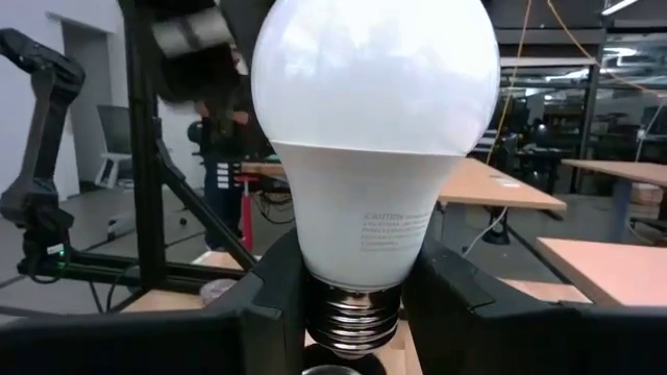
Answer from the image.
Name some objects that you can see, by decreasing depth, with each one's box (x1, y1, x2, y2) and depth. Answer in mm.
- gray office chair: [96, 105, 135, 241]; 2678 mm
- red metal stand: [236, 175, 258, 252]; 2042 mm

